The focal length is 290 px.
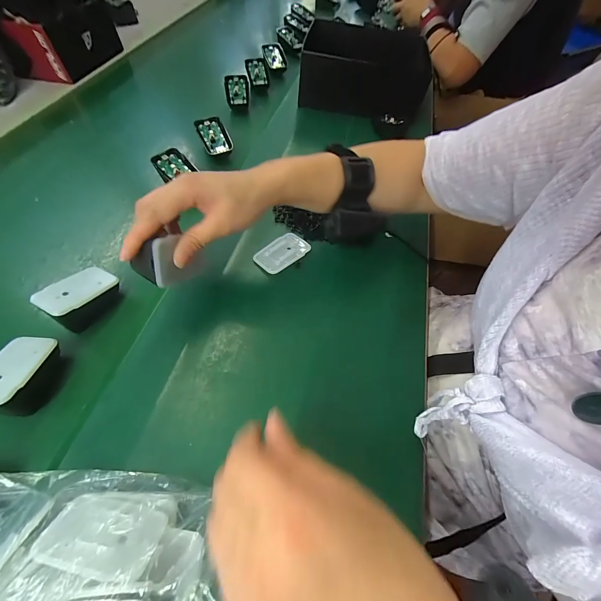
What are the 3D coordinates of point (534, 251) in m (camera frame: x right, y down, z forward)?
(0.176, -0.037, 0.218)

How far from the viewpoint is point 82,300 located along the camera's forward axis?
28.6 cm

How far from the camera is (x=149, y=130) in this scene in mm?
695

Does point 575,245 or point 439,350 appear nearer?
point 575,245

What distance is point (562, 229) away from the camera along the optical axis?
0.619 ft

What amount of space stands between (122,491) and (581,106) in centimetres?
42.4

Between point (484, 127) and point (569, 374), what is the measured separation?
8.59 inches

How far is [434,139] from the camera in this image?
1.012 ft

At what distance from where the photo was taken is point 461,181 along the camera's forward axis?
0.284 meters

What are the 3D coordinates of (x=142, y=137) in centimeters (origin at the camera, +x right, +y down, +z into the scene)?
(-36.7, -37.8, 67.2)

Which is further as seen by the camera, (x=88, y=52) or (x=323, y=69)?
(x=88, y=52)

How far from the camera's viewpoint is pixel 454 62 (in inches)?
25.90

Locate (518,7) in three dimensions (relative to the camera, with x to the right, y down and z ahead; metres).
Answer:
(0.437, -0.587, 0.582)

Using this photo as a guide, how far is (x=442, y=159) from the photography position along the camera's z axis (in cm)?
29.1

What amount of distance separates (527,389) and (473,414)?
42 millimetres

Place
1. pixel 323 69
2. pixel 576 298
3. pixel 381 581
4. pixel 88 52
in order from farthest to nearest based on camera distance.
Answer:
pixel 88 52, pixel 323 69, pixel 576 298, pixel 381 581

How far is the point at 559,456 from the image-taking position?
0.529 ft

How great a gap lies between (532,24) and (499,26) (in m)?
0.156

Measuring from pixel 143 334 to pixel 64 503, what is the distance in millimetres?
150

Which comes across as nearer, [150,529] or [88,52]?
[150,529]

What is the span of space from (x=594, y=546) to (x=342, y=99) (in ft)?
2.064

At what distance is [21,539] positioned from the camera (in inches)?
7.15

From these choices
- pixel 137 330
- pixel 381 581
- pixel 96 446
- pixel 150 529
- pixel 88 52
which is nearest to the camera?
pixel 381 581
